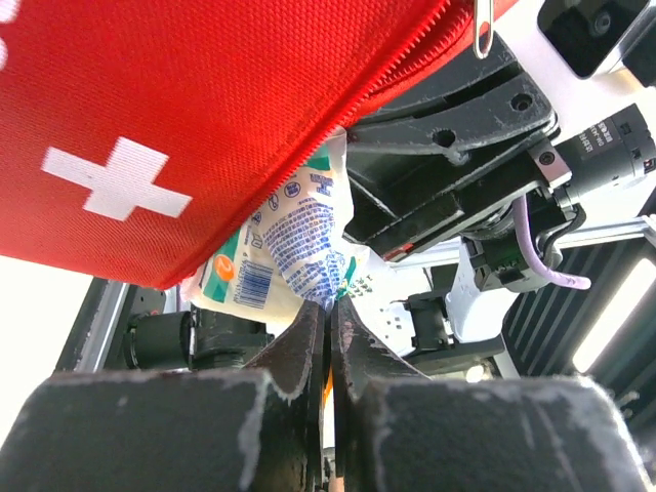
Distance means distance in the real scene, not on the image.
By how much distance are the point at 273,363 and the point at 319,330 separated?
23 mm

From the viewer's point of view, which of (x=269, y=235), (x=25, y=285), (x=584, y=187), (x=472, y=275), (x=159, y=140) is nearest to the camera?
(x=159, y=140)

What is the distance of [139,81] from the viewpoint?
9.8 centimetres

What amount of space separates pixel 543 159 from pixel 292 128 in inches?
4.52

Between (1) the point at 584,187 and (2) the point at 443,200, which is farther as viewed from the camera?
(1) the point at 584,187

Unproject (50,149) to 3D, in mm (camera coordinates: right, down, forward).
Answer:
(-80, -27, 111)

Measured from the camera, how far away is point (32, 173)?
0.382 ft

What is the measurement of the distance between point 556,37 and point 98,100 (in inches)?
7.11

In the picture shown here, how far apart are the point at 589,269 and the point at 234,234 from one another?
2823 mm

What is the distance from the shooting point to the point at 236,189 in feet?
0.42

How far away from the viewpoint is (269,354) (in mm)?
87

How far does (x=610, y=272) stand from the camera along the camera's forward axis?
7.463 feet

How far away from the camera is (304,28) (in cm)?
9.0

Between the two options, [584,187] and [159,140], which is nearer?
[159,140]

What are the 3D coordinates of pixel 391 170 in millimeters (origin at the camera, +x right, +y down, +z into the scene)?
(25, -33, 175)

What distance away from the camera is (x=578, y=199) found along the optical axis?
0.24 metres

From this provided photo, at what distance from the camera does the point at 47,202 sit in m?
0.12

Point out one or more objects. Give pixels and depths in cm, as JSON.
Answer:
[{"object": "printed white packet", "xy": [293, 231], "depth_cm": 12.9}, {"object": "red cross-marked pouch", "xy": [175, 113], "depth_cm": 10.6}]
